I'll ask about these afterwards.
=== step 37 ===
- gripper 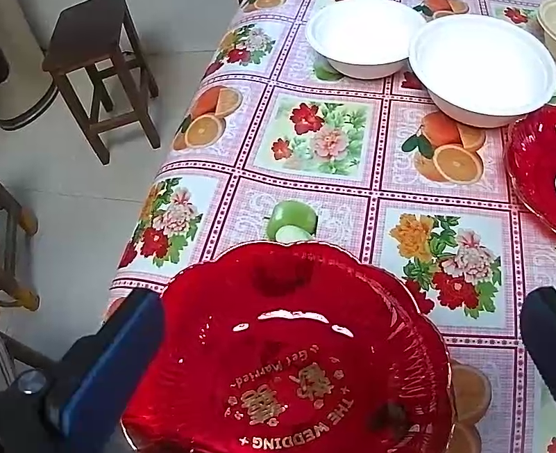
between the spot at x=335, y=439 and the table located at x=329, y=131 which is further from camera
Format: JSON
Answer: {"value": "table located at x=329, y=131"}
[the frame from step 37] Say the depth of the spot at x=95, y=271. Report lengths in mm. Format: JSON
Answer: {"value_mm": 1264}
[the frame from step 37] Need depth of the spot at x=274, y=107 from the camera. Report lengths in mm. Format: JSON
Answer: {"value_mm": 422}
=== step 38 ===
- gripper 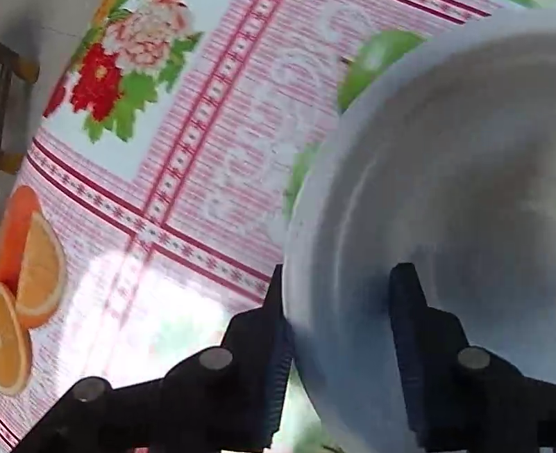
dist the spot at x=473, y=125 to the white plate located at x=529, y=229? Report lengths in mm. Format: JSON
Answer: {"value_mm": 39}
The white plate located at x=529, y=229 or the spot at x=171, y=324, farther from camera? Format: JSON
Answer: {"value": "spot at x=171, y=324"}
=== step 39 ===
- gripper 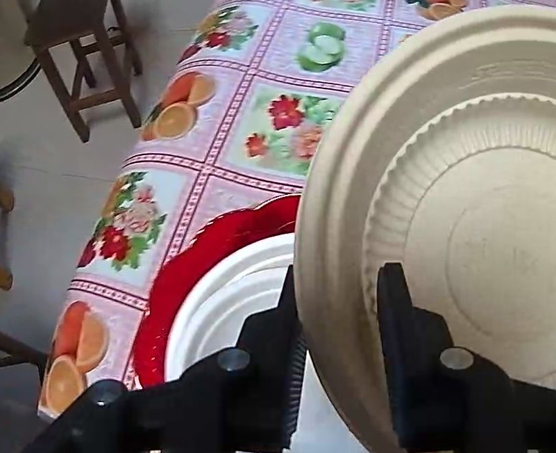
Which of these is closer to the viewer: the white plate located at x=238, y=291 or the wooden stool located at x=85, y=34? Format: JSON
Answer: {"value": "white plate"}
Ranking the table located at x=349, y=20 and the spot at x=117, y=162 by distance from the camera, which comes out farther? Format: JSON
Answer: {"value": "spot at x=117, y=162"}
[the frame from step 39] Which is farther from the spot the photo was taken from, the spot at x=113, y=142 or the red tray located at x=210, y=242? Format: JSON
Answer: {"value": "spot at x=113, y=142"}
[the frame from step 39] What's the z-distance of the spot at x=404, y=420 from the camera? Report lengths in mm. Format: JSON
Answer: {"value_mm": 71}
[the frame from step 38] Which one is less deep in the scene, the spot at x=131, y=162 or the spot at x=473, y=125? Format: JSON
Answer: {"value": "spot at x=473, y=125"}
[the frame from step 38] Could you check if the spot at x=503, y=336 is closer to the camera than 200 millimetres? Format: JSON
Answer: {"value": true}
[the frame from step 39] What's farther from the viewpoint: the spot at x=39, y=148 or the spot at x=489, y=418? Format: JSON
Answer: {"value": "spot at x=39, y=148"}
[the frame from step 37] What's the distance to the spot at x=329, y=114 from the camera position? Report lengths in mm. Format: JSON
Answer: {"value_mm": 411}
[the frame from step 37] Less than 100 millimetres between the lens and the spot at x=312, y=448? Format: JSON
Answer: {"value": false}
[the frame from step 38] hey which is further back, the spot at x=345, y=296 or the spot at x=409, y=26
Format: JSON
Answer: {"value": "spot at x=409, y=26"}
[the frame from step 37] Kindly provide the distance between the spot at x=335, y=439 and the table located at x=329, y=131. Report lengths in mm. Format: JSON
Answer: {"value_mm": 273}
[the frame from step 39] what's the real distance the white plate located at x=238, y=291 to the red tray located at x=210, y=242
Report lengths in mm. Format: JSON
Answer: {"value_mm": 50}
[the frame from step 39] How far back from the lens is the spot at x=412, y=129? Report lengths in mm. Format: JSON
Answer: {"value_mm": 122}
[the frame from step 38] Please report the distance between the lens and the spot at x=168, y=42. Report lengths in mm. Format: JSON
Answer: {"value_mm": 148}
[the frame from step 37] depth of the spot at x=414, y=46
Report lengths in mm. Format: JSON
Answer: {"value_mm": 368}
